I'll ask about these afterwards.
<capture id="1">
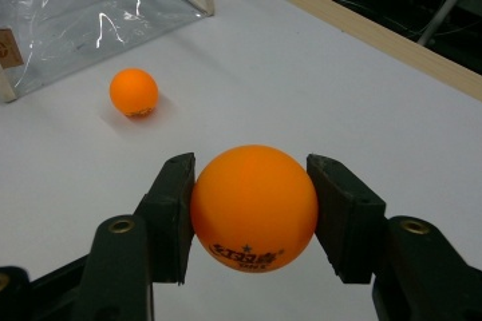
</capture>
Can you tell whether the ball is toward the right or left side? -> left
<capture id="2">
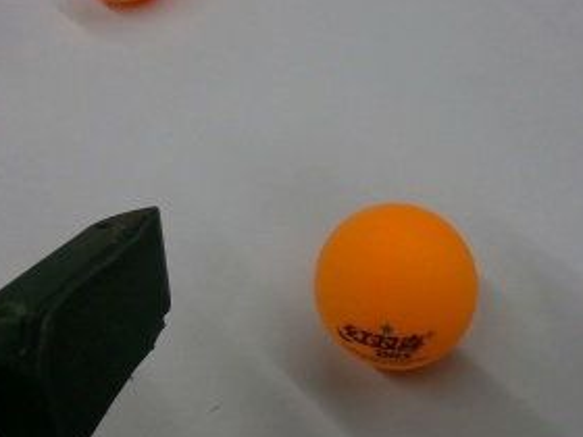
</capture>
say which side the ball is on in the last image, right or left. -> right
